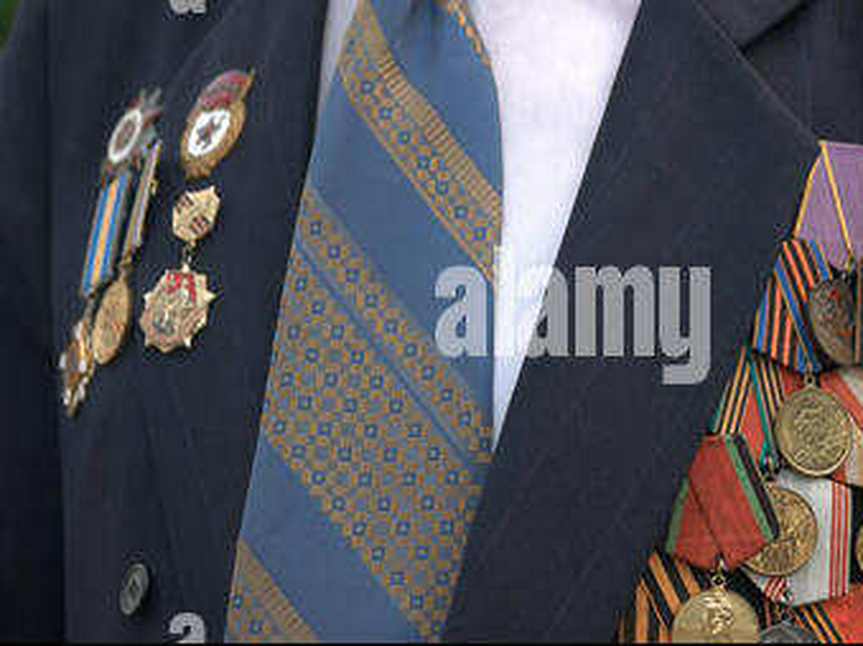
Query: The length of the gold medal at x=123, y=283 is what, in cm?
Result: The length of the gold medal at x=123, y=283 is about 8.2 centimeters.
